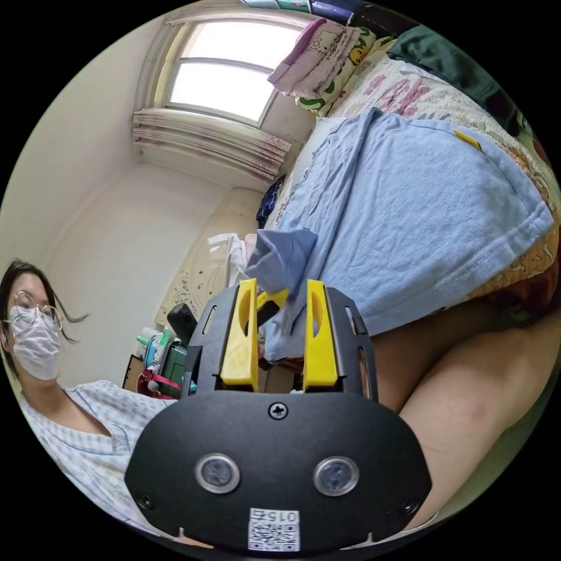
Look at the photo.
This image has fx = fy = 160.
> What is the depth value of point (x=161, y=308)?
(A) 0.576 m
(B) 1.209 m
B
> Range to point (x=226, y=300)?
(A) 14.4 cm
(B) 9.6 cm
B
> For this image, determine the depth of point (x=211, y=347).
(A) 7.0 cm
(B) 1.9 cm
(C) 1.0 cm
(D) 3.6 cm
A
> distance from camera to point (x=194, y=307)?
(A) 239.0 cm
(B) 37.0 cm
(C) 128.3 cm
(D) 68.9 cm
C
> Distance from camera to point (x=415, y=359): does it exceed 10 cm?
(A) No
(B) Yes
B
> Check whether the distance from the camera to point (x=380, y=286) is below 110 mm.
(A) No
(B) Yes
A
